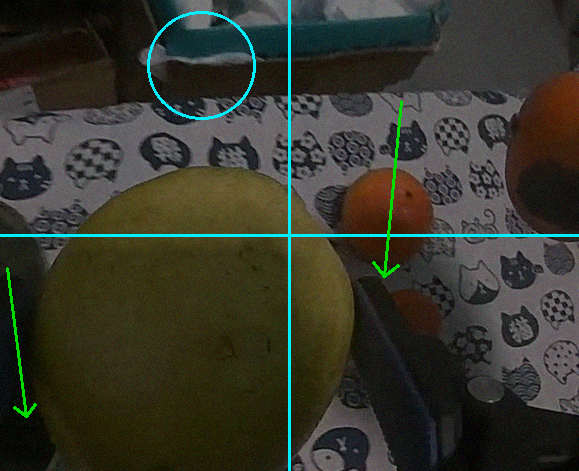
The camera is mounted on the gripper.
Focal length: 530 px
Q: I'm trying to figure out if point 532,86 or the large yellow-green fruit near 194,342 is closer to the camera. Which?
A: the large yellow-green fruit near 194,342
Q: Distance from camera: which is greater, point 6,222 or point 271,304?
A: point 6,222
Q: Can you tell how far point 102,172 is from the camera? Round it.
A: about 13 in
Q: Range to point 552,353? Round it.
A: about 16 in
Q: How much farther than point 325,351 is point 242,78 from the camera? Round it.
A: about 18 in
